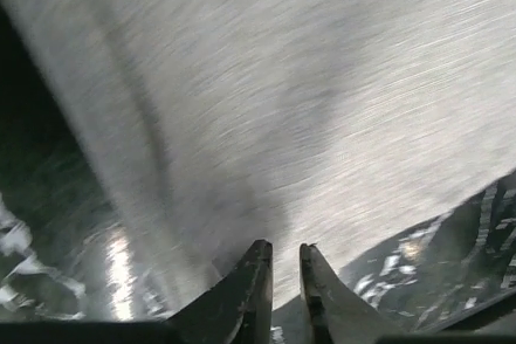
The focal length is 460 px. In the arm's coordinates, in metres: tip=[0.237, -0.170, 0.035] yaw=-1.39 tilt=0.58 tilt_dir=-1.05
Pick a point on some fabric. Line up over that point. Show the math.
Fabric: pixel (286, 77)
Spot straight below the gripper: (251, 208)
Gap right in the picture ≈ 0.013 m
Gap up in the picture ≈ 0.049 m
Picture right, in the arm's axes = (cos(yaw), sin(yaw)) = (cos(-1.39), sin(-1.39)) = (0.180, -0.984)
Picture up, in the arm's axes = (-sin(yaw), cos(yaw)) = (0.984, 0.180)
Move = gap right × picture right + gap up × picture up = 0.013 × (0.180, -0.984) + 0.049 × (0.984, 0.180) = (0.051, -0.004) m
New position = tip + move = (0.237, -0.170) + (0.051, -0.004) = (0.288, -0.174) m
Distance to move = √(0.051² + (-0.004)²) = 0.051 m
Lined up before the move (within 0.02 m)? 0.051 ≥ 0.02, so no
